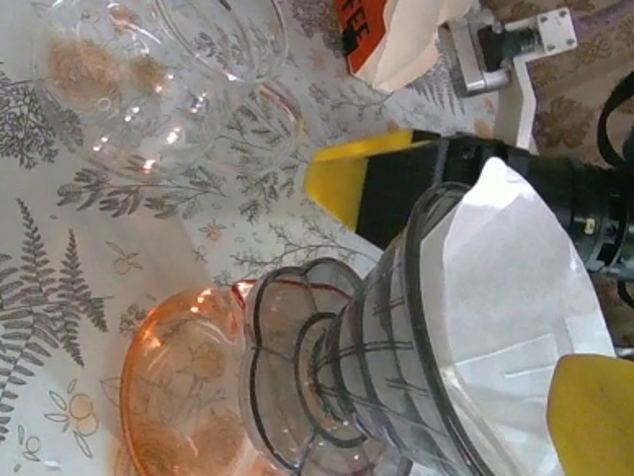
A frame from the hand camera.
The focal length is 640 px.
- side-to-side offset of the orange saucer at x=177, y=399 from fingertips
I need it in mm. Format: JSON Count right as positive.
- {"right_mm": -36}
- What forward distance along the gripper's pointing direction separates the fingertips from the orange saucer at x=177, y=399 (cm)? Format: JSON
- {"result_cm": 14.8}
